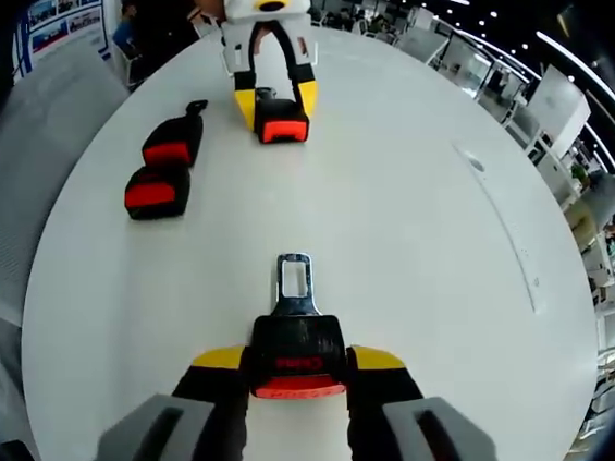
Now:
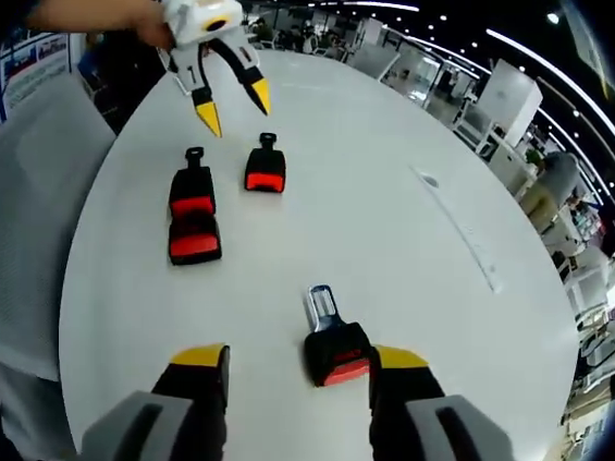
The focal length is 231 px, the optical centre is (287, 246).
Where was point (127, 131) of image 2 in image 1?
[142, 90]
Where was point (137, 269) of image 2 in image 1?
[103, 221]
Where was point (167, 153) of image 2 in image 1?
[171, 107]
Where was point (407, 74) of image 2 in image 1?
[458, 69]
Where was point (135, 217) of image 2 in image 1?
[119, 168]
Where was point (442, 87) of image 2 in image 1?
[492, 87]
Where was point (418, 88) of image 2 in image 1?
[469, 85]
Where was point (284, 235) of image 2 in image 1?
[271, 194]
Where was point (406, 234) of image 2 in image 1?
[440, 217]
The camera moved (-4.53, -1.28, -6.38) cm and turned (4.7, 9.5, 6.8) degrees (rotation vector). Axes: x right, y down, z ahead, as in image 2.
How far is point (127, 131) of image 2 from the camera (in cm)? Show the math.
In image 1: (142, 90)
Lens distortion: too large to triangulate
Depth by eye ≈ 34.6 cm
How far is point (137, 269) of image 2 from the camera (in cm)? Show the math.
In image 1: (103, 221)
Lens distortion: too large to triangulate
Depth by eye ≈ 19.7 cm
